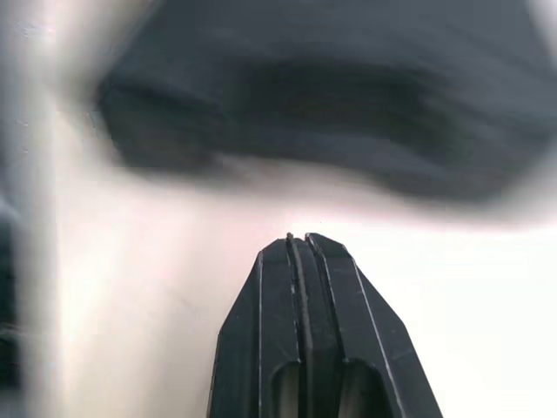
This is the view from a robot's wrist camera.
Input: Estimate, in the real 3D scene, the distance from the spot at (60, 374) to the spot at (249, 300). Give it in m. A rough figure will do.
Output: about 0.12 m
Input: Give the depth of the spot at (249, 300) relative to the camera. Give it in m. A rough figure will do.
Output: about 0.07 m
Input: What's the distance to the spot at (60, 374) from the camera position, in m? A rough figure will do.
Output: about 0.14 m
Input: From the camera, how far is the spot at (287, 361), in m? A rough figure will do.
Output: about 0.05 m
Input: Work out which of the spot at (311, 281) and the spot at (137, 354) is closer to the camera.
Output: the spot at (311, 281)
